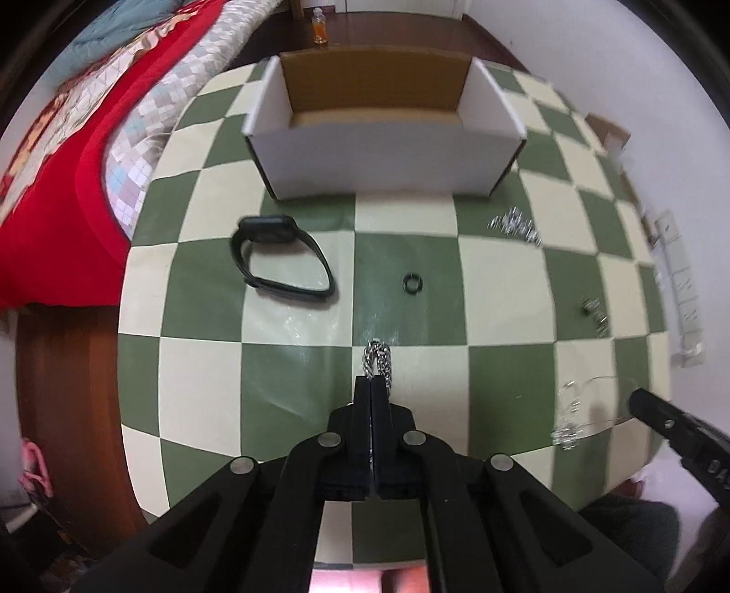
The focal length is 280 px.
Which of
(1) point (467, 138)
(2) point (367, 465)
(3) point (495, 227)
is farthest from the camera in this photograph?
(3) point (495, 227)

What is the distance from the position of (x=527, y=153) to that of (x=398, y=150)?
17.0cm

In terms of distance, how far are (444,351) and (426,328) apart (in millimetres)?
20

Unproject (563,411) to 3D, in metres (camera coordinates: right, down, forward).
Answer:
(0.152, 0.079, 0.167)

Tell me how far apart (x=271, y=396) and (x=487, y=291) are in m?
0.165

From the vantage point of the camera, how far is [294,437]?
16.4 centimetres

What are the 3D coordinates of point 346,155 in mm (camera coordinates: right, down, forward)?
(-13, -99, 161)

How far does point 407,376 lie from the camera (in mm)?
174

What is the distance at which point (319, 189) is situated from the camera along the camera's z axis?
194mm

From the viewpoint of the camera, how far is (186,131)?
22.6 centimetres

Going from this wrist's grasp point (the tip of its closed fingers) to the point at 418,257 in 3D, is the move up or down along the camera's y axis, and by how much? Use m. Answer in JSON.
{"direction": "up", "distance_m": 0.072}

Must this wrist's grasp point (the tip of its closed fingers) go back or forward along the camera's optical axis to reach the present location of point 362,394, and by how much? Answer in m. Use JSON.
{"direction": "back", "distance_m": 0.028}

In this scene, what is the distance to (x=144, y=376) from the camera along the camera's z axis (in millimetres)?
168

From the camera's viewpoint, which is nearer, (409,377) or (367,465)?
(367,465)

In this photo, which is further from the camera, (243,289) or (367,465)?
(243,289)

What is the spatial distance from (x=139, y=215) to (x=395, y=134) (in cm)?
25.5

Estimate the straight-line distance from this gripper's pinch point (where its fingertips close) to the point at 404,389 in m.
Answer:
0.050

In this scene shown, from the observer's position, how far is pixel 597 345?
0.179 metres

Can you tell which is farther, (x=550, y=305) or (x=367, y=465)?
(x=550, y=305)

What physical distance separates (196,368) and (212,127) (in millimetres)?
254

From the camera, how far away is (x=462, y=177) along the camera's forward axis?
7.29 inches

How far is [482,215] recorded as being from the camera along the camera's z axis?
0.201m

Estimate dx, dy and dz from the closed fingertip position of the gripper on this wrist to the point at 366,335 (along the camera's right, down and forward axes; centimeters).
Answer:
(0.0, -1.8, 4.9)

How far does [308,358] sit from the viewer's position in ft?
0.576

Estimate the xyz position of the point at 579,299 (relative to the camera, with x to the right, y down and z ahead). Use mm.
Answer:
(180, -9, 188)

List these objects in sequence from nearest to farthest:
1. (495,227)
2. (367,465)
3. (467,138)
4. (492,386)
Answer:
(367,465) → (467,138) → (492,386) → (495,227)

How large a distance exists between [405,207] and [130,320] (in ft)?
0.823
